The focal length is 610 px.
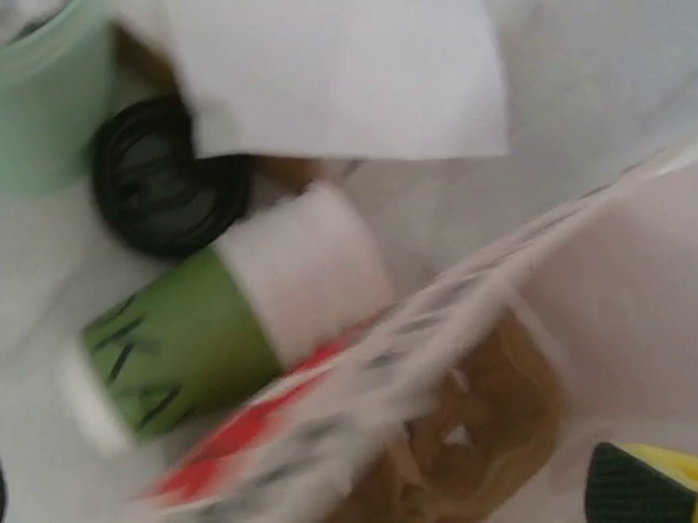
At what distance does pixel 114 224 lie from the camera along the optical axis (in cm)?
31.2

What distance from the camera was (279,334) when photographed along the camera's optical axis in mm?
282

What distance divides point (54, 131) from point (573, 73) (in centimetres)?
38.2

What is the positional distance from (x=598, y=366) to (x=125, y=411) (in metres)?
0.319

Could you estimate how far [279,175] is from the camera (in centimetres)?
36.5

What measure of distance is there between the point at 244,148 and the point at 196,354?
10.6 cm

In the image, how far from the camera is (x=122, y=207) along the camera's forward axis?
0.319m

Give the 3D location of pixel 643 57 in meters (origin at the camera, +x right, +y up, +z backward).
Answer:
(0.236, 0.164, -0.505)

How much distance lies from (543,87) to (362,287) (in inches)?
10.27

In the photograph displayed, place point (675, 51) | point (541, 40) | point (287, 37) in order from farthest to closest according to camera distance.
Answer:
1. point (675, 51)
2. point (541, 40)
3. point (287, 37)

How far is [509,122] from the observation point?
1.473ft

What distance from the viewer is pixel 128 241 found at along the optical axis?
1.044ft

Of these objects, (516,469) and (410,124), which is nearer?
(410,124)

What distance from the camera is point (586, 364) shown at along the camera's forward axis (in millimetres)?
430

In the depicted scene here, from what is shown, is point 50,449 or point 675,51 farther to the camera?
point 675,51

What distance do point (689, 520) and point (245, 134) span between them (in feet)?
0.871

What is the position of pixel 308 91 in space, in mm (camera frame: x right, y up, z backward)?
(-23, 95, -337)

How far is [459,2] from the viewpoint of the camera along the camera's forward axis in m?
0.383

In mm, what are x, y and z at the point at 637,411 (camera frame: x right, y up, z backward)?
(197, -103, -437)

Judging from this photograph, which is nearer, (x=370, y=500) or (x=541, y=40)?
(x=370, y=500)

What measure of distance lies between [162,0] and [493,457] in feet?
1.111

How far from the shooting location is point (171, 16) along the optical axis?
0.329 metres

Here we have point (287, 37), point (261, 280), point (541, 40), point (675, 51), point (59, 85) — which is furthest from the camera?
point (675, 51)
